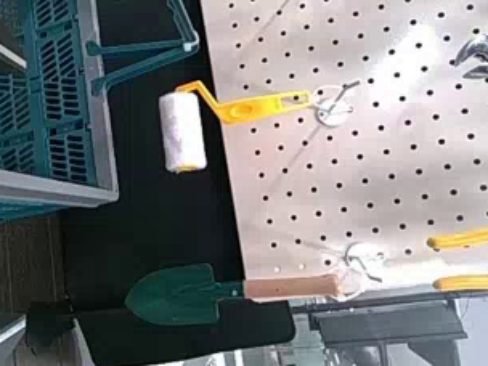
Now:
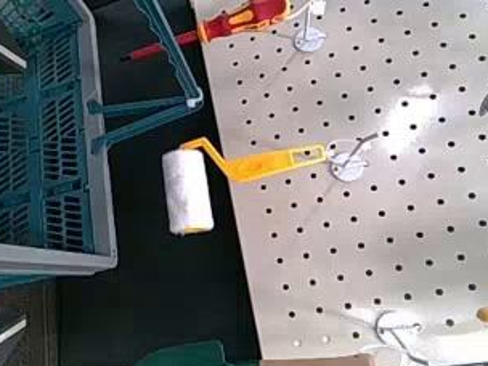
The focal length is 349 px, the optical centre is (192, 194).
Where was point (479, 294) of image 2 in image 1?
[435, 228]
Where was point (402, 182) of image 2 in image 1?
[381, 127]
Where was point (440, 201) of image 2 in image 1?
[413, 146]
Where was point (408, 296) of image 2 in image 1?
[376, 230]
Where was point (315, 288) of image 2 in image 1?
[295, 222]
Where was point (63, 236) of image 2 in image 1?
[68, 172]
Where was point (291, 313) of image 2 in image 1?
[273, 244]
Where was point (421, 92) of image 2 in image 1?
[408, 40]
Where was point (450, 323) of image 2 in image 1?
[408, 252]
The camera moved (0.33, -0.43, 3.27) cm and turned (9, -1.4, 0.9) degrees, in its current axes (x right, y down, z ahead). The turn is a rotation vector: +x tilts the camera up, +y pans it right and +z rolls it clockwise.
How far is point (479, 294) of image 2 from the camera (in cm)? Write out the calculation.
Match in image 1: (435, 228)
Lens distortion: small
Corrected for the turn = (435, 228) rotated by (-9, 1.4, -0.9) degrees = (456, 282)
Shift in x = 456 − 479 = -23 px
Pixels from centre = 456 − 192 = 264 px
Depth = (focal length × move right − pixels from centre × move ahead) / shift = (349 × 0.33 − 264 × 3.27) / (-23) = (115.17 − 863.28) / (-23) = -748.11 / (-23) = 32.5 cm
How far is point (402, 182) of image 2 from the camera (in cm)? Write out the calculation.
Match in image 1: (381, 127)
Lens distortion: small
Corrected for the turn = (381, 127) rotated by (-9, 1.4, -0.9) degrees = (388, 179)
Shift in x = 388 − 402 = -14 px
Pixels from centre = 388 − 192 = 196 px
Depth = (focal length × move right − pixels from centre × move ahead) / shift = (349 × 0.33 − 196 × 3.27) / (-14) = (115.17 − 640.92) / (-14) = -525.75 / (-14) = 37.6 cm
